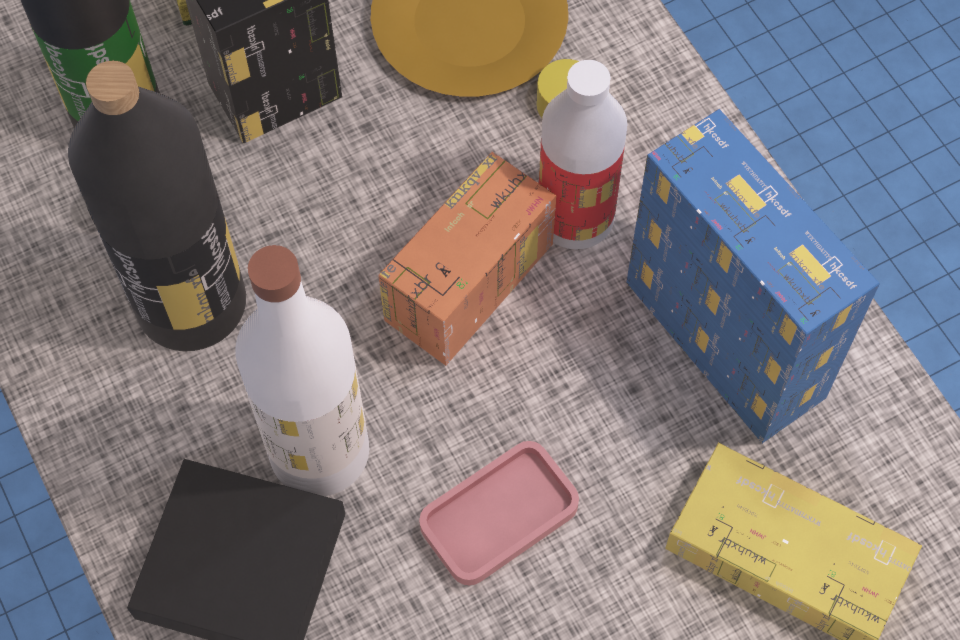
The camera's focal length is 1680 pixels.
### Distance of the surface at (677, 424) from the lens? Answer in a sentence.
Its depth is about 1.28m.

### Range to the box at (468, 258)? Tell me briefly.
About 1.25m.

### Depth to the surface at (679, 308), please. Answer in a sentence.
That's 1.26m.

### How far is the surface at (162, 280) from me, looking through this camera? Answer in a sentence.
It's 1.20m away.

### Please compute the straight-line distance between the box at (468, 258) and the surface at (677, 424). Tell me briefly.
~0.20m

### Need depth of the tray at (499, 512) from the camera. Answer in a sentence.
I'd estimate 1.25m.

